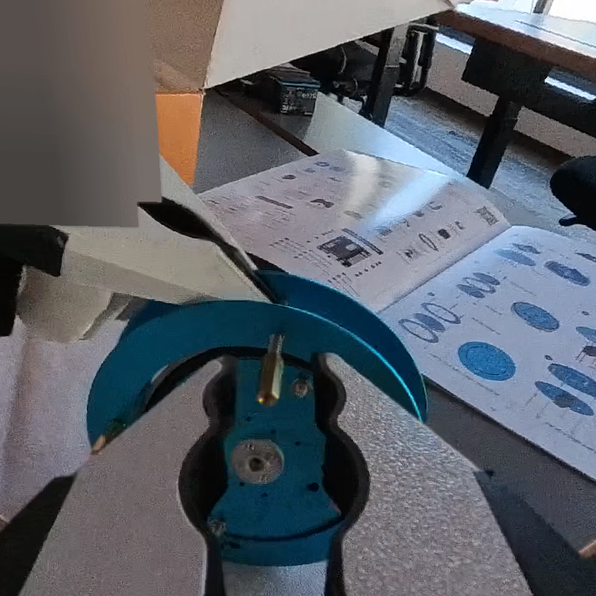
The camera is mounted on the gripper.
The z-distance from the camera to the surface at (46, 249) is 15.2 cm.
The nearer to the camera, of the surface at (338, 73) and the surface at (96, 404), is the surface at (96, 404).
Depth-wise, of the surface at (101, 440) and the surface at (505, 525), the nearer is the surface at (505, 525).
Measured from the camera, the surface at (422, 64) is 250.0 cm away.
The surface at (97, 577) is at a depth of 6.9 cm.
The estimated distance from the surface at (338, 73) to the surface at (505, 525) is 213.7 cm.
